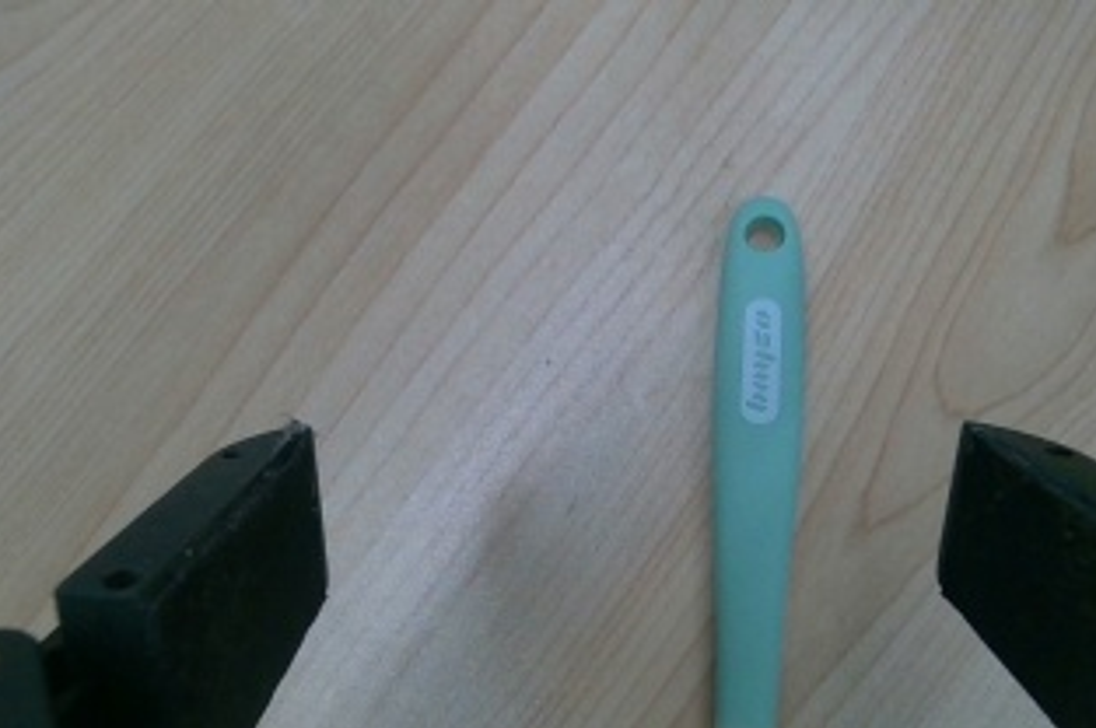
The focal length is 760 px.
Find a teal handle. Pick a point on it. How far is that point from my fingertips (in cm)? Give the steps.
Where the fingertips would meet: pixel (615, 470), depth ~ 11.4 cm
Teal handle: pixel (765, 288), depth ~ 15.1 cm
Forward = object depth - fingertip depth = 15.1 - 11.4 = 3.7 cm
Right of the fingertips ~ 3.3 cm
Down from the fingertips ~ -3.4 cm
Total distance = sqrt(forward**2 + right**2 + down**2) = sqrt(3.7**2 + 3.3**2 + (-3.4)**2) = 6.0 cm
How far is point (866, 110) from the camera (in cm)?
16.1
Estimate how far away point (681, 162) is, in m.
0.164
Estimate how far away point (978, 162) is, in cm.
15.7
